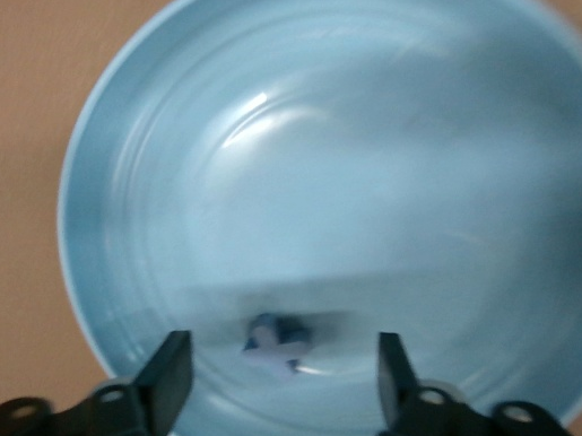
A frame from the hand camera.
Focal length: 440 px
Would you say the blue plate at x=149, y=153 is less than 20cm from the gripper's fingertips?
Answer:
Yes
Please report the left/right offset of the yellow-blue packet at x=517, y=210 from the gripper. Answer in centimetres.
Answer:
I can't tell, because I don't see any yellow-blue packet.
